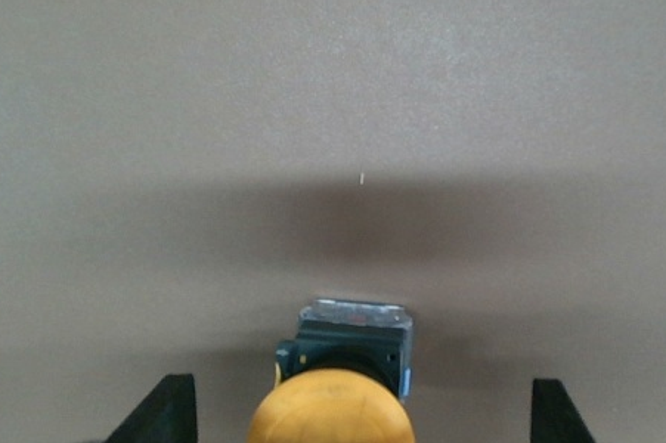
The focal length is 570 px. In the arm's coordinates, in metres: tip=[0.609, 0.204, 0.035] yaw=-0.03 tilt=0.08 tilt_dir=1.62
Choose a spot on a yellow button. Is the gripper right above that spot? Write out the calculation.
Yellow button: at (333, 442)
Spot straight below the gripper: (369, 393)
Offset right in the picture ≈ -0.005 m
Offset up in the picture ≈ 0.003 m
Picture right, in the arm's axes = (cos(yaw), sin(yaw)) = (cos(-0.03), sin(-0.03)) = (1.000, -0.030)
Picture up, in the arm's axes = (-sin(yaw), cos(yaw)) = (0.030, 1.000)
Move = offset right * picture right + offset up * picture up = -0.005 * (1.000, -0.030) + 0.003 * (0.030, 1.000) = (-0.005, 0.003) m
New position = tip + move = (0.609, 0.204) + (-0.005, 0.003) = (0.604, 0.207) m
Length of the move = sqrt((-0.005)^2 + 0.003^2) = 0.006 m
Lined up (within 0.02 m)? 0.006 < 0.02, so yes
